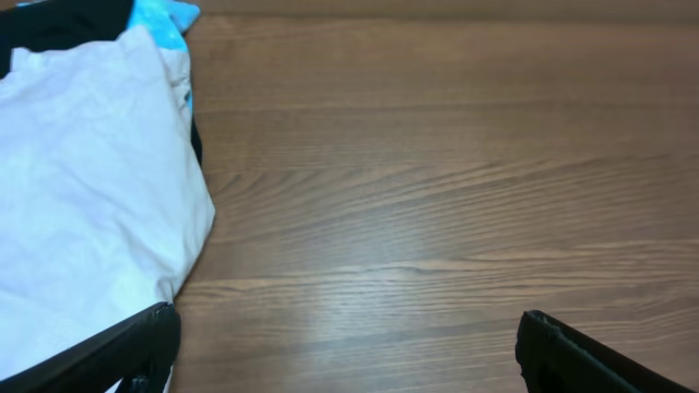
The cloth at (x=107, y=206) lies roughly 31.5 centimeters from the fingertips.
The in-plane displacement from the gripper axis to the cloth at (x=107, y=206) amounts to 22.0 centimeters to the left and 7.6 centimeters down.
